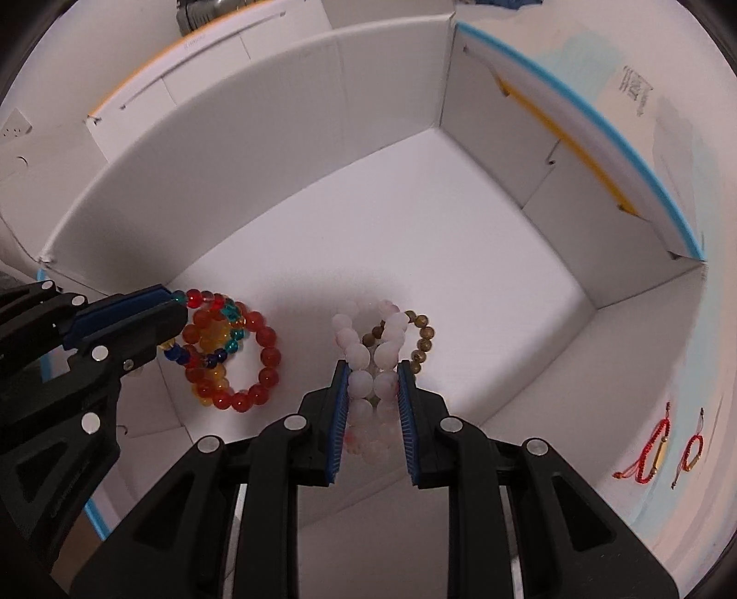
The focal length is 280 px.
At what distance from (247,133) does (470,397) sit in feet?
0.725

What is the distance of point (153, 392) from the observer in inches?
6.11

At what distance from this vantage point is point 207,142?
127mm

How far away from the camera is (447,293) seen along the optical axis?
190 millimetres

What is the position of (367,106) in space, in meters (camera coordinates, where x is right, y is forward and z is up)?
(-0.006, 0.173, 0.142)

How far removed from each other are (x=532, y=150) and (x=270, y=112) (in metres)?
0.175

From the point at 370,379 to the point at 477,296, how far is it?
0.348 feet

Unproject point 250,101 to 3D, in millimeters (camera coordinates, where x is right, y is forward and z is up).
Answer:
(-72, 122, 114)

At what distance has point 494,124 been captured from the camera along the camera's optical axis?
0.559 feet

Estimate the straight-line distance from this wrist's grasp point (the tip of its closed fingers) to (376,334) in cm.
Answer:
5.0

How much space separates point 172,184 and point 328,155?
0.389 ft

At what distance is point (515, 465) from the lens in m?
0.065

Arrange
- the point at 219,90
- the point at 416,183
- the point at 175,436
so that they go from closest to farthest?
1. the point at 219,90
2. the point at 175,436
3. the point at 416,183

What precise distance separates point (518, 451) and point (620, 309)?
0.158 metres

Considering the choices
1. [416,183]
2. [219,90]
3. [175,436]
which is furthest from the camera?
[416,183]

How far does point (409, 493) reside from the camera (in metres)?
0.131

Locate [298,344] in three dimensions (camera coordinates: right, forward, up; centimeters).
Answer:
(-5.1, 18.3, -2.9)

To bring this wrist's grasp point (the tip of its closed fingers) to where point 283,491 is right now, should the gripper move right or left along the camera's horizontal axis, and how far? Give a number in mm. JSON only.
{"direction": "left", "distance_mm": 23}

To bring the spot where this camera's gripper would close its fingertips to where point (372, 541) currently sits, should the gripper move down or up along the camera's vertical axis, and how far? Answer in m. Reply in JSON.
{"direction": "down", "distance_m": 0.079}

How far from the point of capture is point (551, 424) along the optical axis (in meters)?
0.109

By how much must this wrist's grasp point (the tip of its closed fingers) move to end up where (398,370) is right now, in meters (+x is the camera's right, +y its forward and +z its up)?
(0.008, -0.013, 0.007)

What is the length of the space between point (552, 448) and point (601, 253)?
15.9 centimetres

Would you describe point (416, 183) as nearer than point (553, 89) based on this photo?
No

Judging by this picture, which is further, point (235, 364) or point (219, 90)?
point (235, 364)

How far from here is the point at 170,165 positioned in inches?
4.76

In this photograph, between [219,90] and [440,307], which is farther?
[440,307]

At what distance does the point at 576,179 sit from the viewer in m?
0.138
